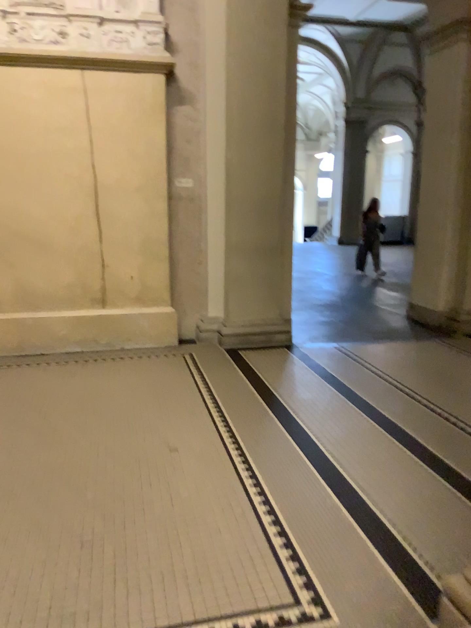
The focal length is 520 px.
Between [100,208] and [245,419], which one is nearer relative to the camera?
[245,419]

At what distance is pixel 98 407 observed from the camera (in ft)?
11.8

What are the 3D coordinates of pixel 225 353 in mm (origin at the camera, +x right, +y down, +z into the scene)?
(-102, 387, 4875)

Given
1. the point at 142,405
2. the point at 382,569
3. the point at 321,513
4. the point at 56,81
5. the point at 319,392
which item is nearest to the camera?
the point at 382,569

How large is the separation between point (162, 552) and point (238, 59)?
419 cm

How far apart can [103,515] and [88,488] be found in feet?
0.85

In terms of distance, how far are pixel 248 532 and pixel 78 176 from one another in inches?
142

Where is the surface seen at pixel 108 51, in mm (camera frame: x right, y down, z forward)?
(-1118, -2266, 4500)

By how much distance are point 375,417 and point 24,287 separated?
10.8 ft

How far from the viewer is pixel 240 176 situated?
4.91 m

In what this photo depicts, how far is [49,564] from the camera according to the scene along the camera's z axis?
80.4 inches

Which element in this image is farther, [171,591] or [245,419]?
[245,419]

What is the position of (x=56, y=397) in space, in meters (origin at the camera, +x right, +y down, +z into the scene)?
(-1.32, 0.62, 3.79)

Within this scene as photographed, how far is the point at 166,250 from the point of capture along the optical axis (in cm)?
500

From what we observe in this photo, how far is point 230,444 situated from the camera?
305 centimetres

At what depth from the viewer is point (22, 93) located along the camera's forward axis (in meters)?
4.45

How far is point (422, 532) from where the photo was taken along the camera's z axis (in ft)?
7.32

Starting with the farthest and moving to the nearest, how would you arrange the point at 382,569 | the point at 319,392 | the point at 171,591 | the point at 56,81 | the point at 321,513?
the point at 56,81 > the point at 319,392 > the point at 321,513 > the point at 382,569 > the point at 171,591

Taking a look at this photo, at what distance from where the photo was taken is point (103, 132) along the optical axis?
4.67m

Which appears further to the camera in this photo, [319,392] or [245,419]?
[319,392]

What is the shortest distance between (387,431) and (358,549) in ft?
3.97

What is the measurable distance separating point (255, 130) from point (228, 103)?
0.34 meters

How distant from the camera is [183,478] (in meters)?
2.66
